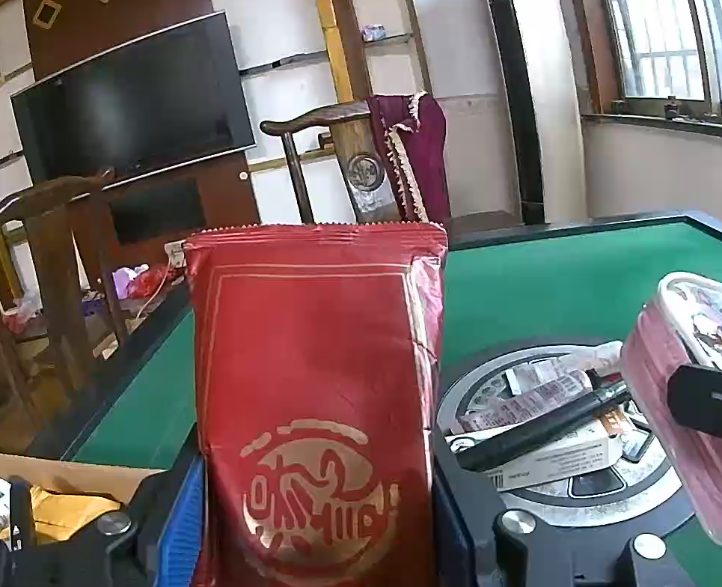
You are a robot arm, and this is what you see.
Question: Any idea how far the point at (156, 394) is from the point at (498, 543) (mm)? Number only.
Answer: 410

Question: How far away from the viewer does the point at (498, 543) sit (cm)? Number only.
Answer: 7.2

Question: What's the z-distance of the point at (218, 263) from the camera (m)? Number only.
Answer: 0.129

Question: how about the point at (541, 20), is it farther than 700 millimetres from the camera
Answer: yes

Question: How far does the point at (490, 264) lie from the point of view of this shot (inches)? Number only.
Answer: 22.8

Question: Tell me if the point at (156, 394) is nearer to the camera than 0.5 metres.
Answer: yes

